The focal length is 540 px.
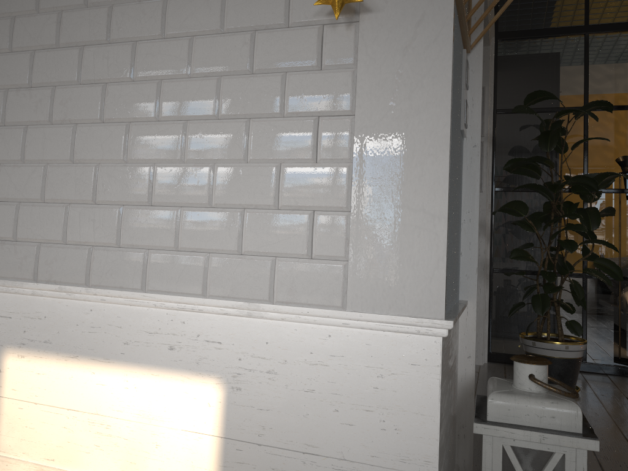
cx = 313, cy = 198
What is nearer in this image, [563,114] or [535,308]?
[535,308]

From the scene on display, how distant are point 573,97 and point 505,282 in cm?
138

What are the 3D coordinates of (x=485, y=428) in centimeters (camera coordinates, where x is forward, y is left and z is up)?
(136, -43, -58)

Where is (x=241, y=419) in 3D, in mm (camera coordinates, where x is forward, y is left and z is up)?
(1382, 184, -564)

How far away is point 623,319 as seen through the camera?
356 cm

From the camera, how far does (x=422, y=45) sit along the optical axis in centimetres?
130

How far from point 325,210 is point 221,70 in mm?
487

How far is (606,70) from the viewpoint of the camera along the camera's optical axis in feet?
12.3

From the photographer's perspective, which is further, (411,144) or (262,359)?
(262,359)

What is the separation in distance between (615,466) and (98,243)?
197 cm

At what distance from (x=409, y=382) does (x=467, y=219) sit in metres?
0.70

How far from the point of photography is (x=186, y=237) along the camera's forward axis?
1.46 metres

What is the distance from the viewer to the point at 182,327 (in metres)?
1.46

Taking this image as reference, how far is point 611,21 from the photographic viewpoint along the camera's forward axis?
3765 mm

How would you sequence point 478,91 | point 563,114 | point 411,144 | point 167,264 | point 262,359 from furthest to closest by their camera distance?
point 563,114, point 478,91, point 167,264, point 262,359, point 411,144

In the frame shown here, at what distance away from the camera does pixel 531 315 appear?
3.74 meters

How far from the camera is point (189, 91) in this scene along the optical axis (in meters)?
1.50

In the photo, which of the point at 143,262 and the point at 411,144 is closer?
the point at 411,144

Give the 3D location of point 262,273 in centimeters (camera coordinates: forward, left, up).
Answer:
(138, 13, -19)

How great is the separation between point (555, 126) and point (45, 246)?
9.56 ft

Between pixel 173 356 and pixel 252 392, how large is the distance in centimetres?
25

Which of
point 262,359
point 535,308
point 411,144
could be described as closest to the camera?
point 411,144

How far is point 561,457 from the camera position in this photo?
135 cm
